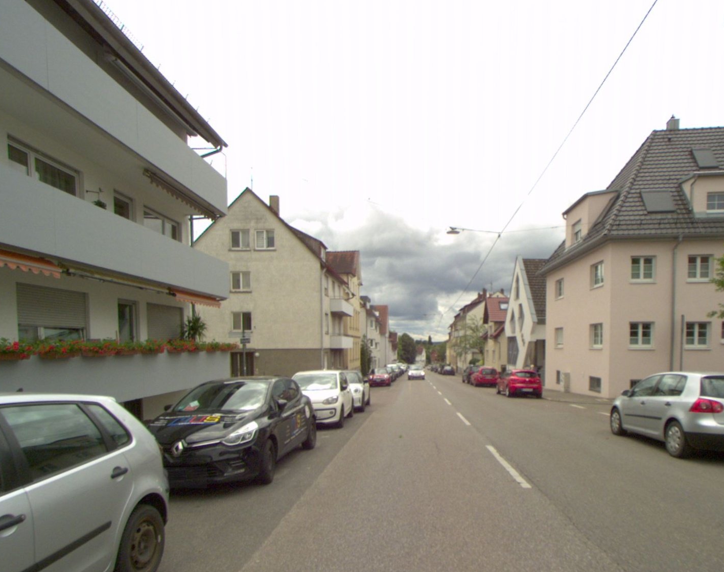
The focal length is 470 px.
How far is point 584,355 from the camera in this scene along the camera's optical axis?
73.7 ft

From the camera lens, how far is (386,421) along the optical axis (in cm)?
1339

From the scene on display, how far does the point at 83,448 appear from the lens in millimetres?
3209

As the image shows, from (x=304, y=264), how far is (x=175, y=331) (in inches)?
645

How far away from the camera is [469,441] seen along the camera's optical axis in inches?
364

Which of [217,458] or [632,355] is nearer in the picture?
[217,458]

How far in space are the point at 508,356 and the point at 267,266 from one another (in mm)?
23756

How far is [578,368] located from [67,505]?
2454 cm

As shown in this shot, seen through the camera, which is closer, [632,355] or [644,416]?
[644,416]

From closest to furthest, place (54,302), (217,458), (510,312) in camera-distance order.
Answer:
(217,458) → (54,302) → (510,312)

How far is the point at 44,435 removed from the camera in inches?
118

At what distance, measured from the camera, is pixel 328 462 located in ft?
25.8

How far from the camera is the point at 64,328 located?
10.9 metres

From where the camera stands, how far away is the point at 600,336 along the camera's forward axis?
68.6 feet

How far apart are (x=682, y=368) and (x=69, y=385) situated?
70.3 ft

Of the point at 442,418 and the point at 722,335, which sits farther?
the point at 722,335

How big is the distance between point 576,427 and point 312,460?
7.41 meters

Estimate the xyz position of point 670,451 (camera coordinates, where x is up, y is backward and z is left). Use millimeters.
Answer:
(-2702, -6875, -5158)

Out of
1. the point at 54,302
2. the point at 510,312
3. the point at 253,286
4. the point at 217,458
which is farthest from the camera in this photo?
the point at 510,312

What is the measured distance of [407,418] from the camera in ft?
44.4

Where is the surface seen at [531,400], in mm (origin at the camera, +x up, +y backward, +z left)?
(-5376, -20771, -8129)

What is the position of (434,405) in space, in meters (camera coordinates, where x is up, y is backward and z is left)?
(-4.63, -17.40, -2.85)

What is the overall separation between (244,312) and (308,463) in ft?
80.9
